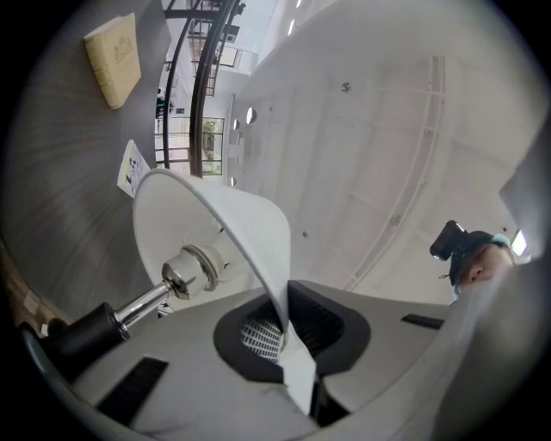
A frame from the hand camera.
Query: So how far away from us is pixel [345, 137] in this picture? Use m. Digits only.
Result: 2.07
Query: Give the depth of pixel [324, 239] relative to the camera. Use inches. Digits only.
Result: 116
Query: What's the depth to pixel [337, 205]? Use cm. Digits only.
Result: 253
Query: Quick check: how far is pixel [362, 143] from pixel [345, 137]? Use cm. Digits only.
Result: 37
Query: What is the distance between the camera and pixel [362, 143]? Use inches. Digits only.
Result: 73
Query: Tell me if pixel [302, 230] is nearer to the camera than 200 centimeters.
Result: no
